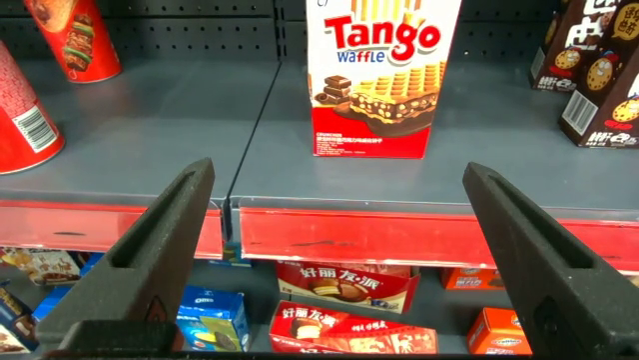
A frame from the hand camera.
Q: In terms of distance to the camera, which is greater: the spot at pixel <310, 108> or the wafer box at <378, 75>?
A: The spot at pixel <310, 108> is deeper.
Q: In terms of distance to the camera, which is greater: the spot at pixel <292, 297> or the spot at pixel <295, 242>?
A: The spot at pixel <292, 297> is deeper.
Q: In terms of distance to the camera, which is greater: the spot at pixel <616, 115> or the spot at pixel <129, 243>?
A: The spot at pixel <616, 115> is deeper.
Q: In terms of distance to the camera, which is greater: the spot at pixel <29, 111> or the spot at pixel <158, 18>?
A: The spot at pixel <158, 18> is deeper.
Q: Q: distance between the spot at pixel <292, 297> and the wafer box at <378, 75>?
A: I'd say 513mm.
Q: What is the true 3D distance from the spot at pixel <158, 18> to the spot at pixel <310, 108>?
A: I get 291mm.
